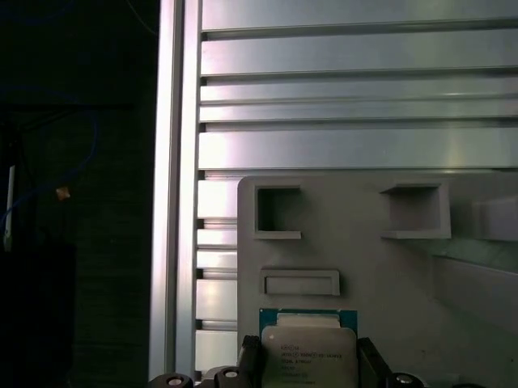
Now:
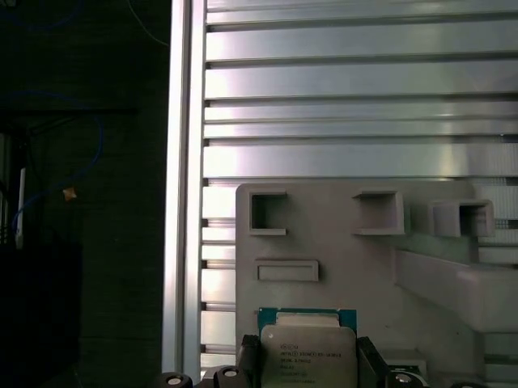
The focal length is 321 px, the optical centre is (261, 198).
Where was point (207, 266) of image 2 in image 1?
[203, 275]
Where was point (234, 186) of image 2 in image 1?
[235, 179]
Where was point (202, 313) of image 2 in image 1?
[197, 332]
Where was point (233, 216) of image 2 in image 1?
[234, 215]
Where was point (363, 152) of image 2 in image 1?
[392, 138]
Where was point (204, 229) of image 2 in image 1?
[199, 232]
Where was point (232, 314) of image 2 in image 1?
[233, 333]
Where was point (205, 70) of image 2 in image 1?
[201, 42]
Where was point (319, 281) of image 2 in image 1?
[340, 295]
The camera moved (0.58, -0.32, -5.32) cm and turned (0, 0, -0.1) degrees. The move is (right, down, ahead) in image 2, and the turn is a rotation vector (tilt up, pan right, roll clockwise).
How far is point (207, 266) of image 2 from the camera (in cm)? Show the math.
In image 1: (203, 275)
Lens distortion: small
Without the rotation = (203, 275) rotated by (0, 0, 0.1) degrees = (203, 275)
Disparity in y = 275 - 266 = 9 px, too small to triangulate
Estimated depth ≈ 30.9 cm
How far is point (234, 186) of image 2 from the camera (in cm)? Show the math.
In image 1: (235, 179)
Lens distortion: small
Without the rotation = (235, 179) rotated by (0, 0, 0.1) degrees = (235, 179)
Disparity in y = 179 - 186 = -7 px, too small to triangulate
Estimated depth ≈ 31.4 cm
